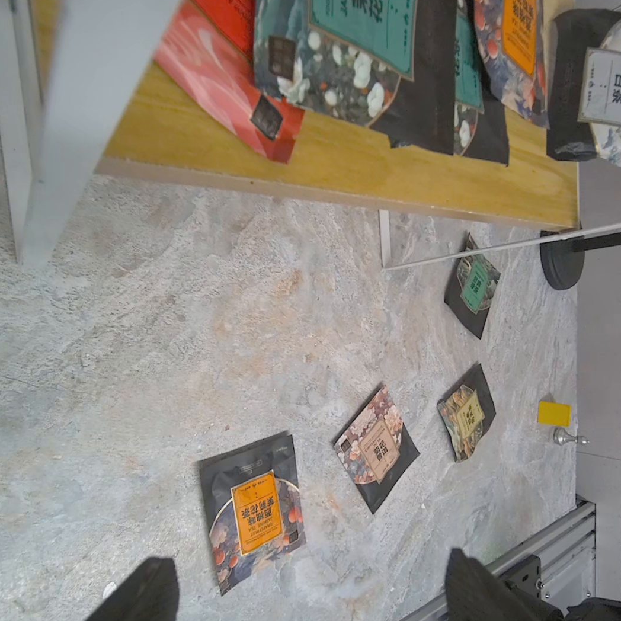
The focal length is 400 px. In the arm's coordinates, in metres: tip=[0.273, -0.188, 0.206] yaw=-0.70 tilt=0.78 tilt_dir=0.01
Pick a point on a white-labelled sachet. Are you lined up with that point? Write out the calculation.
White-labelled sachet: at (618, 89)
Spot straight below the gripper: (127, 435)
Gap right in the image ~ 0.239 m
Gap up in the image ~ 0.202 m
Image right, in the arm's axes = (cos(yaw), sin(yaw)) = (cos(-0.70), sin(-0.70)) = (0.765, -0.644)
Image up, in the arm's axes = (-sin(yaw), cos(yaw)) = (0.644, 0.765)
Move = gap right * image right + gap up * image up = 0.239 * (0.765, -0.644) + 0.202 * (0.644, 0.765) = (0.313, 0.001) m
Goal = tip + move = (0.273, -0.188) + (0.313, 0.001) = (0.586, -0.187) m
Distance to move = sqrt(0.313**2 + 0.001**2) = 0.313 m
Lined up (within 0.02 m)? 0.313 >= 0.02, so no
